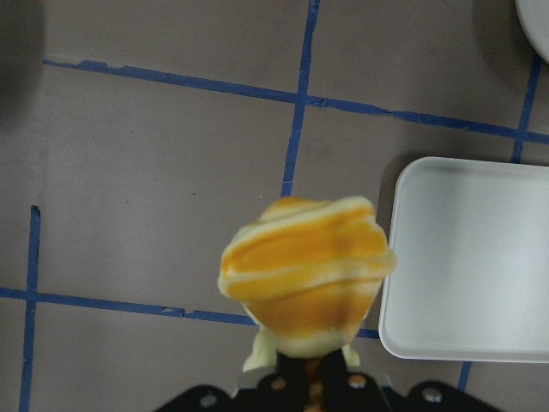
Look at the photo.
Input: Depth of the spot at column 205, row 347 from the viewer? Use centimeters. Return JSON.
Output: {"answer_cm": 43.2}
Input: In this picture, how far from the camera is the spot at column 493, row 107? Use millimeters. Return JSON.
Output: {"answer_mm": 414}
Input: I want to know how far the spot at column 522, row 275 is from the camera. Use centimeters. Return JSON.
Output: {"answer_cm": 44.1}
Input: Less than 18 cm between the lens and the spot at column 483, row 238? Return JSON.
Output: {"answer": false}
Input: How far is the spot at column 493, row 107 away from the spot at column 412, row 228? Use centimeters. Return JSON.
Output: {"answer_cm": 15.1}
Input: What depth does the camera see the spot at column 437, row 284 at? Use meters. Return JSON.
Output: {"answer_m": 0.437}
